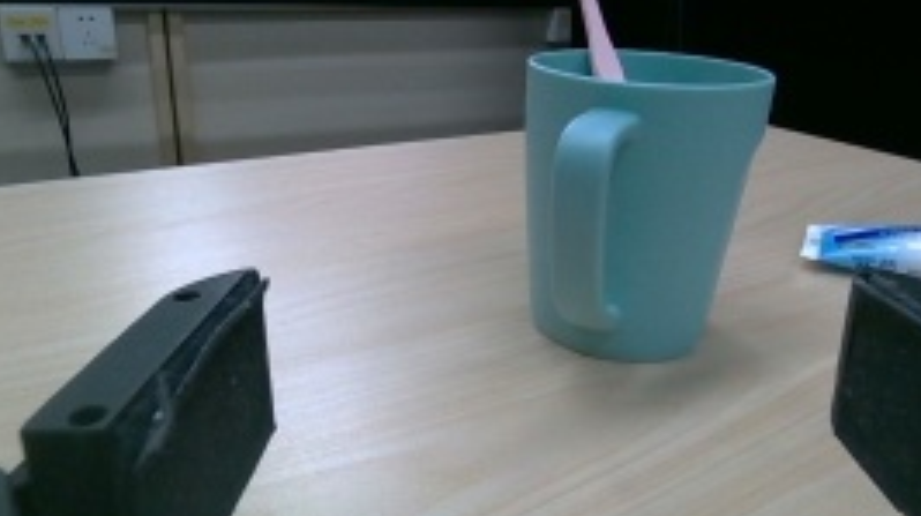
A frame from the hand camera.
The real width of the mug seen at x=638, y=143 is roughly 7 centimeters.
